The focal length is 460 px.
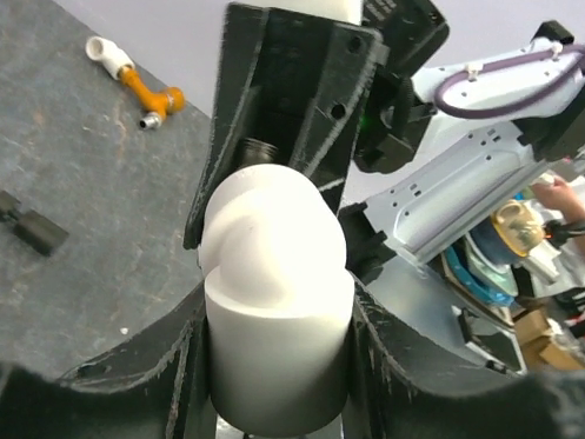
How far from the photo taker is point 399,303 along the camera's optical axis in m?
0.796

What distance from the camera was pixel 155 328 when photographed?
9.7 cm

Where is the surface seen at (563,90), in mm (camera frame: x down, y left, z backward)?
(-122, -254, -433)

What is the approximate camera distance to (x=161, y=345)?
0.288 feet

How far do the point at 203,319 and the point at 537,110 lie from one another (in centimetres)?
45.3

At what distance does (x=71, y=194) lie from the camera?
502 millimetres

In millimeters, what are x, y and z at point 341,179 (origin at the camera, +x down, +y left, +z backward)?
(-21, -26, -245)

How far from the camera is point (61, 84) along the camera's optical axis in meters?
0.613

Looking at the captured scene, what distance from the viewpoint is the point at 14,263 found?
0.411 metres

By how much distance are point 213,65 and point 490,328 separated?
72.2 centimetres

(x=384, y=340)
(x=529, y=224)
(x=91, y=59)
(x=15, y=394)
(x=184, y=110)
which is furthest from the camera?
(x=529, y=224)

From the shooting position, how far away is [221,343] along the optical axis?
10.1 cm

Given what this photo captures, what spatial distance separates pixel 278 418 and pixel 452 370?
0.147 ft

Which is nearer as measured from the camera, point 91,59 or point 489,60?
point 489,60

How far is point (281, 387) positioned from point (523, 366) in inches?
37.76

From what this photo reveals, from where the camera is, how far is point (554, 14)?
27.48 inches

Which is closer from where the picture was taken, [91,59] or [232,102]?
[232,102]

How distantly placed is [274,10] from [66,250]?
0.340 metres

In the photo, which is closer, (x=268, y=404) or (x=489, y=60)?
(x=268, y=404)

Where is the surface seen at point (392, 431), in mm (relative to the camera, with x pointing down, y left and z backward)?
(33, -16, -72)

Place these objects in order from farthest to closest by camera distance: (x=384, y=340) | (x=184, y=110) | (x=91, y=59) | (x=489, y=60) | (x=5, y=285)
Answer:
(x=184, y=110) > (x=91, y=59) > (x=489, y=60) > (x=5, y=285) > (x=384, y=340)

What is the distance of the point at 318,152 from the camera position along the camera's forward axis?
0.210m

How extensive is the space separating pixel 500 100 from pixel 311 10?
25.2 cm
